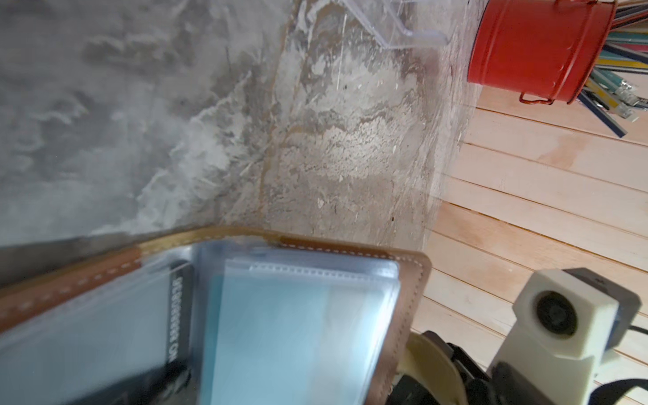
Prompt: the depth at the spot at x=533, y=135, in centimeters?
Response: 54.8 cm

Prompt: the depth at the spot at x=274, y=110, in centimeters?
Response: 10.2 cm

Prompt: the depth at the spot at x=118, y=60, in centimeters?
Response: 6.2 cm

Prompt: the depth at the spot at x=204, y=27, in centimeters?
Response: 7.4 cm

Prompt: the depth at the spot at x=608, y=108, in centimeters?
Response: 29.2 cm

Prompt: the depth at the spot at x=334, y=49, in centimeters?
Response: 12.0 cm

